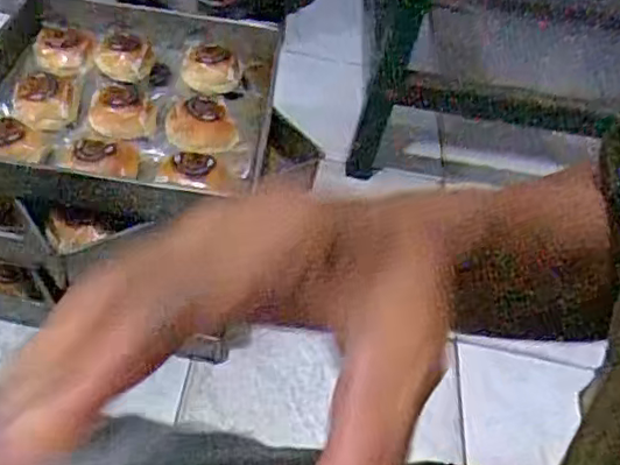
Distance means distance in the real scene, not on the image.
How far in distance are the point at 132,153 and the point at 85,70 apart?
288mm

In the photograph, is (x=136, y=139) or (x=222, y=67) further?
(x=222, y=67)

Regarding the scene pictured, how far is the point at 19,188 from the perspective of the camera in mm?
827

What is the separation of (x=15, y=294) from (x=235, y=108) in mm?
445

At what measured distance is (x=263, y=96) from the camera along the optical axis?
1047 mm

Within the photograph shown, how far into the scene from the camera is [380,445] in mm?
192

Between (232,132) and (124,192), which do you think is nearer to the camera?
(124,192)

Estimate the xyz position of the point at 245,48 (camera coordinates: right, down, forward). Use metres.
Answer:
(-0.103, -0.290, 1.085)

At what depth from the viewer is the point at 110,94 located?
37.82 inches

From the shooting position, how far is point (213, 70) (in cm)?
106.9

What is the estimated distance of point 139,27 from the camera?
1108 millimetres

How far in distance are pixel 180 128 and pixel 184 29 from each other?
0.898 feet

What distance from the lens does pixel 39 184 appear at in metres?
0.819

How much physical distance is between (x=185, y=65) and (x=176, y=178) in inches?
11.10

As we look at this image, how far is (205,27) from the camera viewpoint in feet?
3.581

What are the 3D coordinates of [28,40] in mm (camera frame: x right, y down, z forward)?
(-450, -309, 1057)

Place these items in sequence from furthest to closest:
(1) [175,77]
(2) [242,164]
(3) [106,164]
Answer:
1. (1) [175,77]
2. (2) [242,164]
3. (3) [106,164]

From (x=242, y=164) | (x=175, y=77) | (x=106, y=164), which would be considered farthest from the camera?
(x=175, y=77)

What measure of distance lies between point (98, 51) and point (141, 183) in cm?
34.5

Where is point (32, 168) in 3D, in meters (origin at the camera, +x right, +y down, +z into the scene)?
(-0.337, -0.078, 0.805)

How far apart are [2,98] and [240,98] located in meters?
0.337

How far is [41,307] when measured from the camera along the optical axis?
1031 mm
